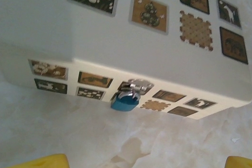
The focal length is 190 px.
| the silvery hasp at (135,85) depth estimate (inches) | 6.5 |
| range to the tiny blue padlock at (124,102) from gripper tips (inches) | 4.1 |
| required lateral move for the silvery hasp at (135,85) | left |
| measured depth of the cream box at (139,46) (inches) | 6.2 |
